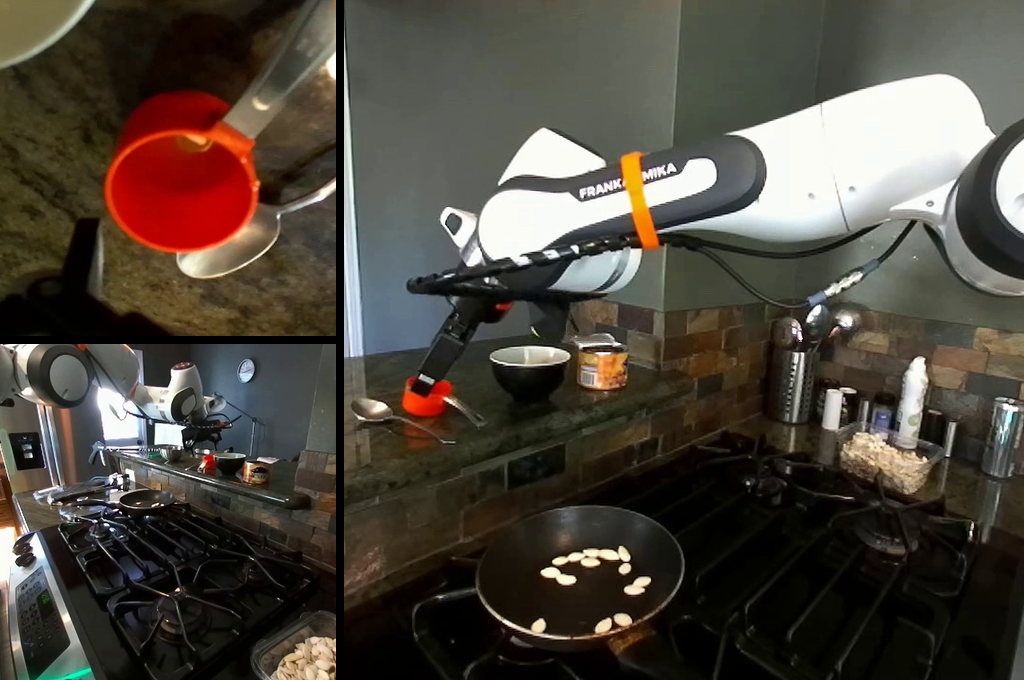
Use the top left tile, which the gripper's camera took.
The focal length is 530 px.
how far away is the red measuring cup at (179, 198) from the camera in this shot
8.5 inches
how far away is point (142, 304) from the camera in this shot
13.5 inches
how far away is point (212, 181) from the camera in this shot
8.2 inches
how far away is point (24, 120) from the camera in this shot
9.1 inches
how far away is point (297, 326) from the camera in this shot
12.4 inches
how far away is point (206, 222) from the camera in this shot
8.0 inches
